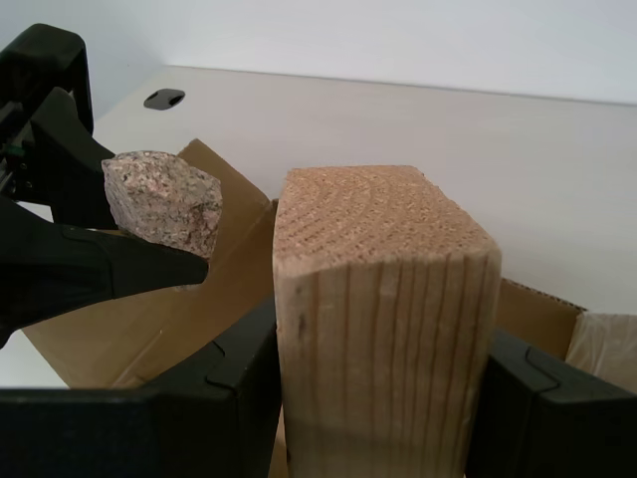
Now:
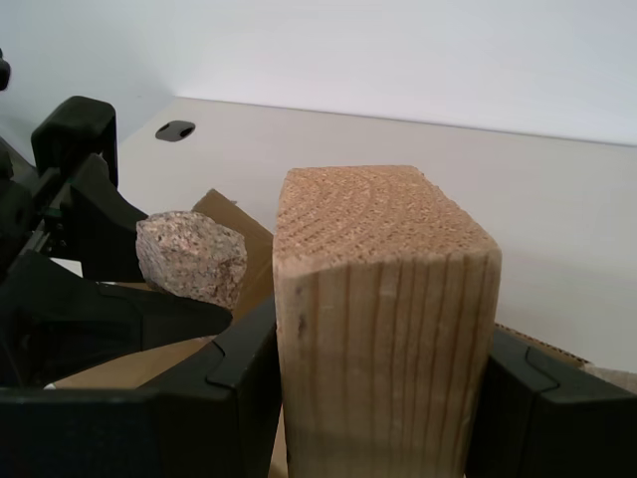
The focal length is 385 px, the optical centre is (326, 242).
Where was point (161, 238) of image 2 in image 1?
[127, 178]
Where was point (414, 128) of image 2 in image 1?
[409, 96]
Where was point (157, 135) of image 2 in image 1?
[146, 104]
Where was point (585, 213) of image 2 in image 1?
[581, 181]
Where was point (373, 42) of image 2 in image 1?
[368, 3]
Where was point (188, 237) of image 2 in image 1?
[157, 178]
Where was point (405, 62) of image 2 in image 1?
[401, 25]
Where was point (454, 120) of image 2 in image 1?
[450, 88]
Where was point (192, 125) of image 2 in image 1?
[182, 93]
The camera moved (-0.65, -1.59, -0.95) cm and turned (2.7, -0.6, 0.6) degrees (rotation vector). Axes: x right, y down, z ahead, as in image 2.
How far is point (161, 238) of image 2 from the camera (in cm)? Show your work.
Match in image 1: (127, 178)
Lens distortion: small
Without the rotation = (127, 178) rotated by (-2.7, 0.6, -0.6) degrees = (133, 199)
Disparity in y = 199 - 238 = -39 px
Pixels from centre = 199 - 242 = -43 px
Depth = (focal length * move down - pixels from centre * move ahead) / disparity = (385 * (-1.59) - (-43) * (-0.95)) / (-39) = (-612.15 - 40.85) / (-39) = -653 / (-39) = 16.7 cm
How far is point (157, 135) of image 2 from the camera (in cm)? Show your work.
Match in image 1: (146, 104)
Lens distortion: small
Without the rotation = (146, 104) rotated by (-2.7, 0.6, -0.6) degrees = (152, 127)
Disparity in y = 127 - 135 = -8 px, too small to triangulate
Estimated depth: about 75.4 cm
